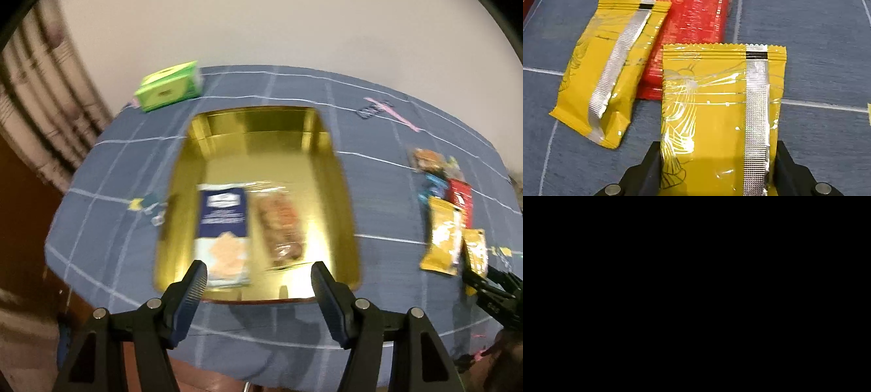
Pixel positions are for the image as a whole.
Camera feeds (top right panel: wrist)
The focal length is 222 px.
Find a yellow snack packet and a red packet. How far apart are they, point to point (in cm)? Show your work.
Yellow snack packet: at (718, 118), depth ≈ 11.1 cm
Red packet: at (693, 3), depth ≈ 13.5 cm
Difference across the image ≈ 7.2 cm
Depth difference = 13.5 - 11.1 = 2.4 cm
Straight-line distance = √(difference across the image² + depth difference²) = √(7.2² + 2.4²) = 7.6 cm
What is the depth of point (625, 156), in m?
0.125
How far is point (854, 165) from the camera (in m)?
0.116
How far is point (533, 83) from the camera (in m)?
0.151
